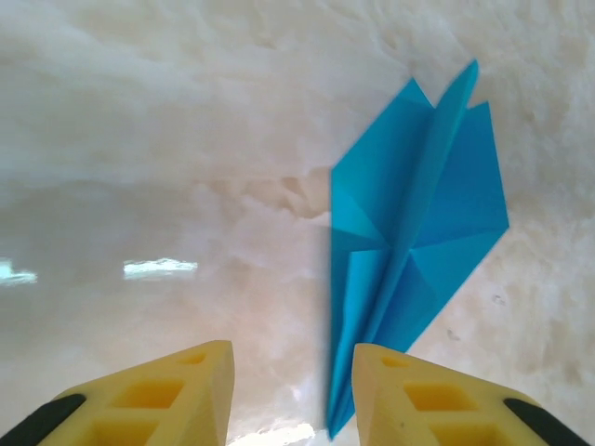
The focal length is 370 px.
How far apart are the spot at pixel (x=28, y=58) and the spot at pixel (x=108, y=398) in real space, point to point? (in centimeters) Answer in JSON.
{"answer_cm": 12.7}
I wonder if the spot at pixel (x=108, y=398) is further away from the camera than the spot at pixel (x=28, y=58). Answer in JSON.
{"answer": false}
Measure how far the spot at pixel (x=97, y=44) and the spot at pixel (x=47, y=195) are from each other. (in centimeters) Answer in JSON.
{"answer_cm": 6.1}
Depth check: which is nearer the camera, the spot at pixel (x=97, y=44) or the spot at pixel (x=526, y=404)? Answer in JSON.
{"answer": "spot at pixel (x=526, y=404)"}
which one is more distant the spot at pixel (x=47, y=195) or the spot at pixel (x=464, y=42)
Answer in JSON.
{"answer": "spot at pixel (x=464, y=42)"}
